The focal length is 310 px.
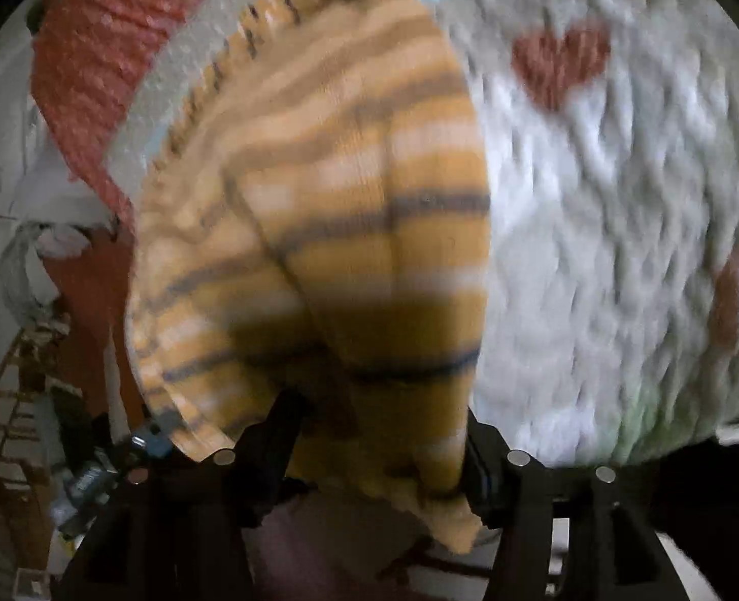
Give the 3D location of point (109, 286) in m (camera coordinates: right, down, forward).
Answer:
(-1.293, -0.088, 1.158)

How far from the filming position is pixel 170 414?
0.514ft

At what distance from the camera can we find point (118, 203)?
536 mm

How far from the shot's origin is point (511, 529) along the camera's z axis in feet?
0.163

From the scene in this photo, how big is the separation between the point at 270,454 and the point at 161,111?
0.619 m

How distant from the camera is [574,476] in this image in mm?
61

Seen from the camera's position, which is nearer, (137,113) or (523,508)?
(523,508)

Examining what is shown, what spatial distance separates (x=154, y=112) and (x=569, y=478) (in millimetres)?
696

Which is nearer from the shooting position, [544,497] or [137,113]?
[544,497]

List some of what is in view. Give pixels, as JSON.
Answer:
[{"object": "blanket", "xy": [603, 250]}, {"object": "wooden rack", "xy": [15, 381]}, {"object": "garment", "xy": [355, 228]}]

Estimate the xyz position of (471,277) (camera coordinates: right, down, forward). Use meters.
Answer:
(0.024, -0.006, 0.070)

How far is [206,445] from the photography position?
14.6 cm

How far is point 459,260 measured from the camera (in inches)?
2.76

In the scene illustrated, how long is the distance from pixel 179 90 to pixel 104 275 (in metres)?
1.279

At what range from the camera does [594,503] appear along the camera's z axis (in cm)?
4.9

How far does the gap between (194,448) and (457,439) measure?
0.506 ft

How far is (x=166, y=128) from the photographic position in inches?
16.42
